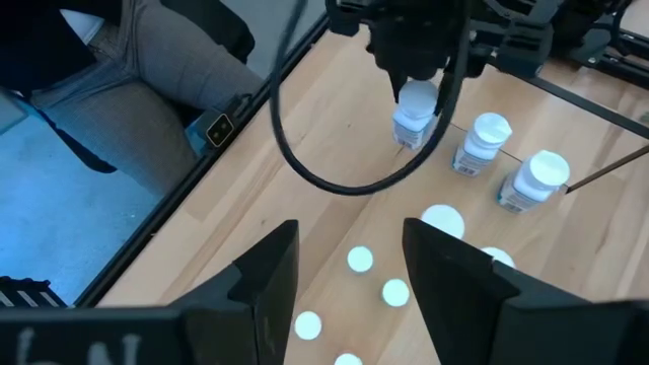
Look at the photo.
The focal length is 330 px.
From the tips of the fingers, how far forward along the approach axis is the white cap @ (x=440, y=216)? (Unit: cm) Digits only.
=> 21.6
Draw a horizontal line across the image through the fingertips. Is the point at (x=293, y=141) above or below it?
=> above
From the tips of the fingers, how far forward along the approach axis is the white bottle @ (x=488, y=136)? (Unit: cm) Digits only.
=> 25.4
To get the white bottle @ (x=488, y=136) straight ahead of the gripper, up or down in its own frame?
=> down
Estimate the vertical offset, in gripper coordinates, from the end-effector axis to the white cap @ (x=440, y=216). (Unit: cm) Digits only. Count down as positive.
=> 10.0
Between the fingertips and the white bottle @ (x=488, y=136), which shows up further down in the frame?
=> the fingertips
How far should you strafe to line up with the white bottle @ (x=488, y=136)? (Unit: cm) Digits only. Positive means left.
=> -16.8
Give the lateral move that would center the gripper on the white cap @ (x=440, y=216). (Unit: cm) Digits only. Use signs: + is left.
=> -11.3
